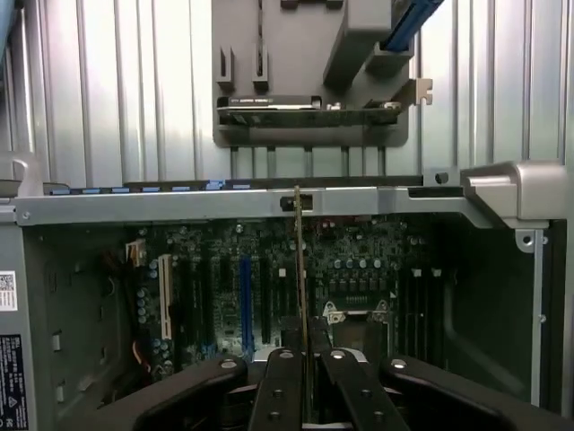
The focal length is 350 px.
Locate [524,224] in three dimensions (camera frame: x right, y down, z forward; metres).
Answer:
(0.150, 0.003, 0.220)

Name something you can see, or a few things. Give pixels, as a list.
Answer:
- ram (298,260)

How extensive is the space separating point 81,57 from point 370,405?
438mm

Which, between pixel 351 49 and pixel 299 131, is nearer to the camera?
pixel 351 49

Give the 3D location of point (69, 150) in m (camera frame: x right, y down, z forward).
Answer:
(-0.235, -0.076, 0.380)

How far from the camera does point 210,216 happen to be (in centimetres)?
21.6

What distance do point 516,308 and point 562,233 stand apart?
2.58 inches

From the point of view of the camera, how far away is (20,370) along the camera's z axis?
226 mm

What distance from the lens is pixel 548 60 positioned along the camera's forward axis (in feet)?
1.240

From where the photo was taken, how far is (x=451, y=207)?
0.763ft

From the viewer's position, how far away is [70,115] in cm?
37.8

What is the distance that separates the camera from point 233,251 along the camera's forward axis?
0.369 metres

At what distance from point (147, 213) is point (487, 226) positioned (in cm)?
22.0

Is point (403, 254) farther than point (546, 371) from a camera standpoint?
Yes

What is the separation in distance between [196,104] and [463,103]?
28.9 centimetres

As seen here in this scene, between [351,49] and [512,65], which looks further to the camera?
[512,65]

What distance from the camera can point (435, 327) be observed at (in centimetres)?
37.3

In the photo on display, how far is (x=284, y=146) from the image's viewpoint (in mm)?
382
